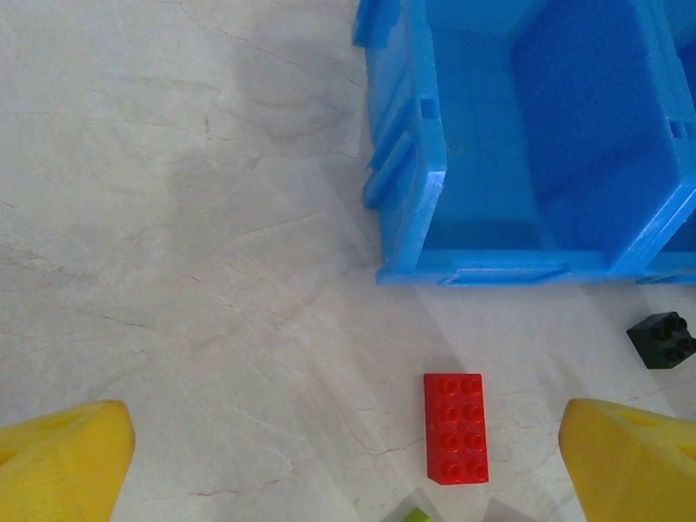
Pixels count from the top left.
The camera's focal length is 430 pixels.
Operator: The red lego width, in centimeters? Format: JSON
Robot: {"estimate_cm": 3.5}
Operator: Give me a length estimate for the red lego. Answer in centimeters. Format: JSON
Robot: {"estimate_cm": 6.1}
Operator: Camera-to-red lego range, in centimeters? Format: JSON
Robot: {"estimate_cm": 25.5}
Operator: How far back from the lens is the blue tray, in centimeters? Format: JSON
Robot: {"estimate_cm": 33.3}
